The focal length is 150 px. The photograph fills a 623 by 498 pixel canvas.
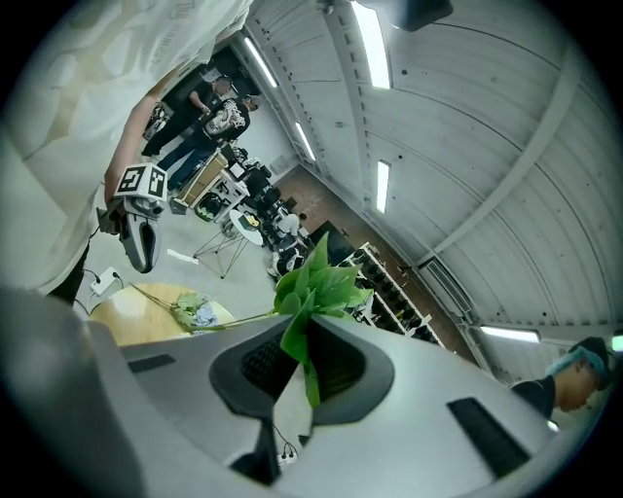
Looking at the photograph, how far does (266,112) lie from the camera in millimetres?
3616

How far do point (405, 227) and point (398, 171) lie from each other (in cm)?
129.2

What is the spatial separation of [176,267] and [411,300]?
13.453 feet

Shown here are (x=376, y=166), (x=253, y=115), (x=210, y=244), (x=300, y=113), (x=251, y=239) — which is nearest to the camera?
(x=251, y=239)

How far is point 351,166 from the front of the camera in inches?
127.86

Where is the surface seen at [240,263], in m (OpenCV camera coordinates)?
(-1.094, 0.299, 2.228)

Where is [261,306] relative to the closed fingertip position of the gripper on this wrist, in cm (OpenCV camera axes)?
(-66.9, 83.1, 183.0)

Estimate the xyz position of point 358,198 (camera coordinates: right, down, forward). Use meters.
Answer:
(1.462, -1.349, 4.123)

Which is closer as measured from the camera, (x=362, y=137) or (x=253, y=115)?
(x=362, y=137)

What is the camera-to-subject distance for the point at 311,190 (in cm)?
478.8

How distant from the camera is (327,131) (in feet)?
9.51

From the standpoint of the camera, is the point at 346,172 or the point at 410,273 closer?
the point at 410,273

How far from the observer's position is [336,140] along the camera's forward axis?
2.92 meters

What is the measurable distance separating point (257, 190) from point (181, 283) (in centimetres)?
277.1

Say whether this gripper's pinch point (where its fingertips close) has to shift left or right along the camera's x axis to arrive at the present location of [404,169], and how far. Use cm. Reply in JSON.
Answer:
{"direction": "right", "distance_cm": 146.2}

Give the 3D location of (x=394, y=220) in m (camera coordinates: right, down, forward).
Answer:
(2.033, -0.576, 3.189)

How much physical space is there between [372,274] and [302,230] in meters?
2.33

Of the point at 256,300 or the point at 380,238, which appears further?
the point at 380,238

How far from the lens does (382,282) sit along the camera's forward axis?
273.6 centimetres

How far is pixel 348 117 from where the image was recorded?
2.00m

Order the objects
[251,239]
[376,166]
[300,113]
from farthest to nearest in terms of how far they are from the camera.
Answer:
[300,113]
[376,166]
[251,239]

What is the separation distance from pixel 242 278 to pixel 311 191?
373.4 cm

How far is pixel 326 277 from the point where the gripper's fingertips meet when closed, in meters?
0.04

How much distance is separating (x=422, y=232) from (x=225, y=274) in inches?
136.59

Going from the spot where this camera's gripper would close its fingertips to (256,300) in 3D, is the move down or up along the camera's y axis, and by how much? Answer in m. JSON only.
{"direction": "down", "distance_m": 0.738}

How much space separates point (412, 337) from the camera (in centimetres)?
216.7

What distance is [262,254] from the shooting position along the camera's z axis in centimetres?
316.8
